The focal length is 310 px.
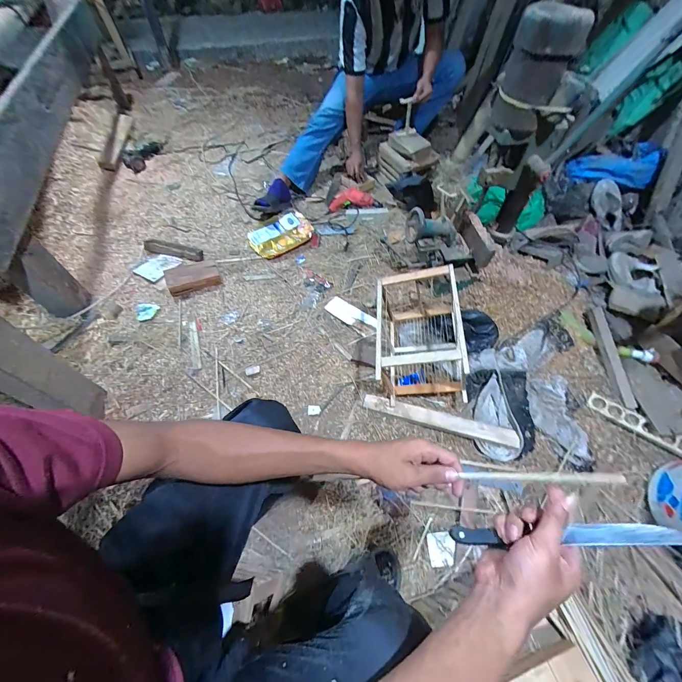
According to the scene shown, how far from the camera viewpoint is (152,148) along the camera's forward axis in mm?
1658

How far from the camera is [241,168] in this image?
1696 millimetres

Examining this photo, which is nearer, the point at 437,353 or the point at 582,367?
the point at 437,353

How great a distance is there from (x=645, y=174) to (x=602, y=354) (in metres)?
0.926

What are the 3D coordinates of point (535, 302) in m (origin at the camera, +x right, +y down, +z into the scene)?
(0.694, -0.136, 1.101)

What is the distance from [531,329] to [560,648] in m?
0.818

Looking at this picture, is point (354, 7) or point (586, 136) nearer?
point (354, 7)

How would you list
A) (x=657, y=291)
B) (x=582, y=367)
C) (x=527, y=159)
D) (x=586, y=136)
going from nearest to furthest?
(x=527, y=159) → (x=582, y=367) → (x=657, y=291) → (x=586, y=136)

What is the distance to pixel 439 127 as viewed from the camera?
2086 mm

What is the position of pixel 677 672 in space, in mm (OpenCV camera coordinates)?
(694, 683, 637)

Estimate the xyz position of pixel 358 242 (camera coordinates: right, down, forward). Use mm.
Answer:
(77, -443, 1390)

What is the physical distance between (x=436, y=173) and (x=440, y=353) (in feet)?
3.916

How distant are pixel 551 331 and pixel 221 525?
1.100 meters

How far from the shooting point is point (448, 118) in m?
2.090

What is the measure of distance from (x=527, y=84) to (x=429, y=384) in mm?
765

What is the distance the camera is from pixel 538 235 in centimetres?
124.7

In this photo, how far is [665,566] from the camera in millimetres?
758

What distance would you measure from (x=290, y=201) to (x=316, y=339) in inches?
31.53

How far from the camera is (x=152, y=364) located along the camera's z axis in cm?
102.7

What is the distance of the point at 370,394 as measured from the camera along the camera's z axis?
101.7 centimetres

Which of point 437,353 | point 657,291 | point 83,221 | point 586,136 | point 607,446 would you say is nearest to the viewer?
point 437,353

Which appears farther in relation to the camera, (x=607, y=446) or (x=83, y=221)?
(x=83, y=221)

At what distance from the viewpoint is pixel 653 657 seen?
667 millimetres
